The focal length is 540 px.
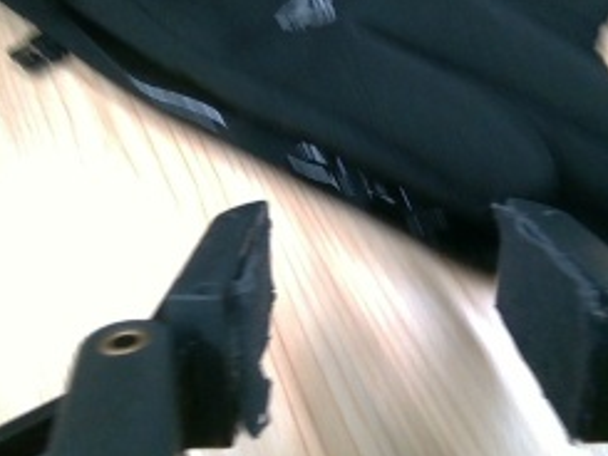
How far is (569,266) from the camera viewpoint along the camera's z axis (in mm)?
70

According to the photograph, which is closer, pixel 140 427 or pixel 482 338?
pixel 140 427

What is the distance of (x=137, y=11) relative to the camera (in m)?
0.15

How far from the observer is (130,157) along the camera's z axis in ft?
0.48

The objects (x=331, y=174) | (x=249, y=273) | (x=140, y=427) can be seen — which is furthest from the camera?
(x=331, y=174)

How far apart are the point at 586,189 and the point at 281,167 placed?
72 mm

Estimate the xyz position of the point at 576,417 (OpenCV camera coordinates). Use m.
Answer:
(0.037, 0.025, 0.071)

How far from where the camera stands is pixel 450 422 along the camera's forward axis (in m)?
0.11

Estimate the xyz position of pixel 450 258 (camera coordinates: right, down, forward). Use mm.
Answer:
(35, 7, 126)

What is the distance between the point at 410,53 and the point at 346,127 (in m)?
0.02

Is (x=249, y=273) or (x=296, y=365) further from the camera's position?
(x=296, y=365)

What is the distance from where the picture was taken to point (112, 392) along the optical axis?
59 millimetres

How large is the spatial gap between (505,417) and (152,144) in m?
0.11

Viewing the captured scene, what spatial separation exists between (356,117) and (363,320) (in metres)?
0.05

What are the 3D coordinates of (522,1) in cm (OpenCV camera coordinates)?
(6.3, -6.5, 14.8)

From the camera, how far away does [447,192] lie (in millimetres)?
109

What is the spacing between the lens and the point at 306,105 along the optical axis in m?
0.13

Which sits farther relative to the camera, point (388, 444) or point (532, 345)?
point (388, 444)

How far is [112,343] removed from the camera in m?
0.07

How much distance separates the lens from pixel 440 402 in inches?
4.45

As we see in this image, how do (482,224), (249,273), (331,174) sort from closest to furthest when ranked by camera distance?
(249,273) < (482,224) < (331,174)

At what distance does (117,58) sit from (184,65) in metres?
0.03

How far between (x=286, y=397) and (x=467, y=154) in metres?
0.06
